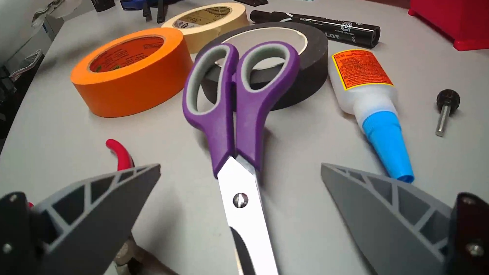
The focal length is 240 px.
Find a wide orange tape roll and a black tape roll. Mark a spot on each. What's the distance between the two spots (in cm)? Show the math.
Wide orange tape roll: pixel (138, 70), depth: about 18.5 cm
Black tape roll: pixel (313, 58), depth: about 16.6 cm
Difference across the image: about 13.2 cm
Depth difference = 18.5 - 16.6 = 1.9 cm
Total distance = sqrt(difference across the image^2 + depth difference^2) = sqrt(13.2^2 + 1.9^2) = 13.3 cm
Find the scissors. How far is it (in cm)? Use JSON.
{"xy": [236, 159], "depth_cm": 11.4}
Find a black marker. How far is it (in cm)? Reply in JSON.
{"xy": [343, 31], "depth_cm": 22.1}
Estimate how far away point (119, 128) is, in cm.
19.1
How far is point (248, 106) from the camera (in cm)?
12.8
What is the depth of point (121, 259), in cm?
9.7
